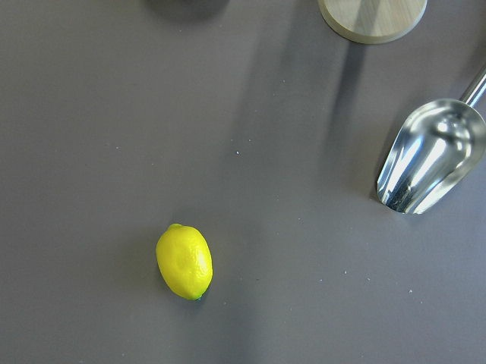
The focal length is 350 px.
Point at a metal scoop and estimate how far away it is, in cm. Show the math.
Pixel: (439, 144)
Opposite edges: (412, 112), (470, 170)
Size in the image = sqrt((470 - 412)**2 + (170 - 112)**2) = 82 px
Physical size ~ 9.7 cm
Distance = focal length * physical size / size in the image = 350 * 9.7 / 82 = 41.4 cm
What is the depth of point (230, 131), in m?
0.479
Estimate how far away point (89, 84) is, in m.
0.504
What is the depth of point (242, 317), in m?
0.442
